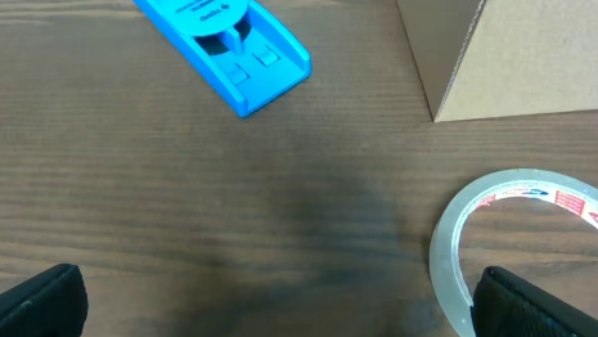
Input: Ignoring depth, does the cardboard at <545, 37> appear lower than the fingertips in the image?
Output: no
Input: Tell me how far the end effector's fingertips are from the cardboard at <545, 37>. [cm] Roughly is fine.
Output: approximately 16 centimeters
